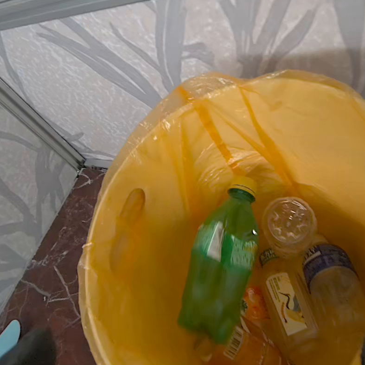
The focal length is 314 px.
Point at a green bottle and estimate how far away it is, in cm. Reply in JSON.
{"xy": [220, 269], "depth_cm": 31.9}
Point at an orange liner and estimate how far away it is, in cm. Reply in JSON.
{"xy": [324, 134], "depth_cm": 30.0}
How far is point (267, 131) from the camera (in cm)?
34.7
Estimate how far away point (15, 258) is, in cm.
75.6
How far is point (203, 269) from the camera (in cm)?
32.1
